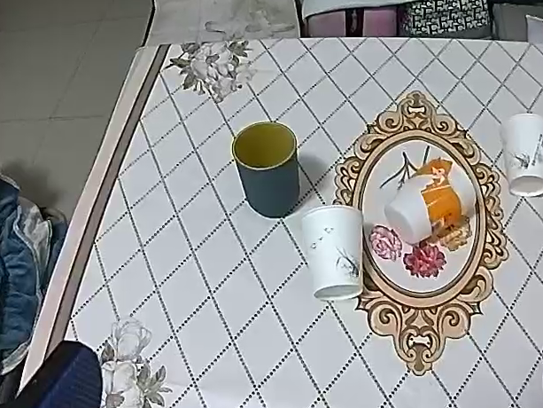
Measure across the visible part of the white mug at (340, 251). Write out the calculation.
Physical span: about 6.2 cm
Edges: (304, 253), (362, 251)
Span in pixels = sqrt((362 - 304)^2 + (253 - 251)^2) = 58 px
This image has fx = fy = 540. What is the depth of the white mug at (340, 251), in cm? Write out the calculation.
Distance = focal length * physical span / span in pixels = 540 * 6.2 / 58 = 57.7 cm
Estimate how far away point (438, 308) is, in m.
0.59
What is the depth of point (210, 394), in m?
0.54
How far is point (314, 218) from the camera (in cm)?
59.1
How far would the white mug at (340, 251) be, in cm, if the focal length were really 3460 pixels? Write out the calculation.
Distance = focal length * physical span / span in pixels = 3460 * 6.2 / 58 = 369.9 cm
